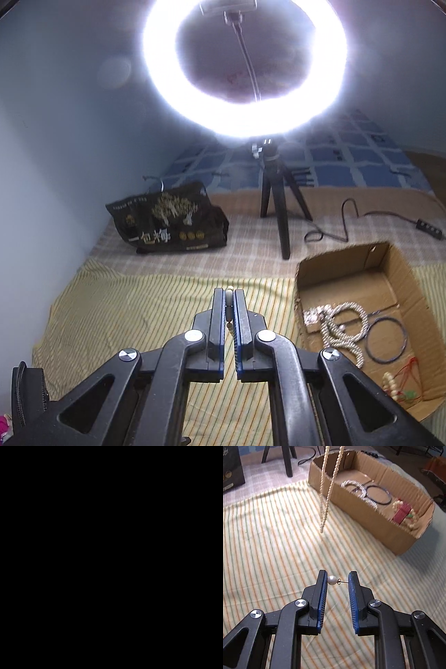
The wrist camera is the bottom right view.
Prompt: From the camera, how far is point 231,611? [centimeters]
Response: About 16.2 centimeters

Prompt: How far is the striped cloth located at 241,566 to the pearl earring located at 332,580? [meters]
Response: About 0.157 meters

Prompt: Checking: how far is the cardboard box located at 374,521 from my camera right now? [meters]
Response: About 0.234 meters

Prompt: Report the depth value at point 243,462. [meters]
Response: About 0.322 meters

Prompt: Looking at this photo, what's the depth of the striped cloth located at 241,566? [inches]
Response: About 7.7 inches

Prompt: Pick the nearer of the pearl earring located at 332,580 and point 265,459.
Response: The pearl earring located at 332,580

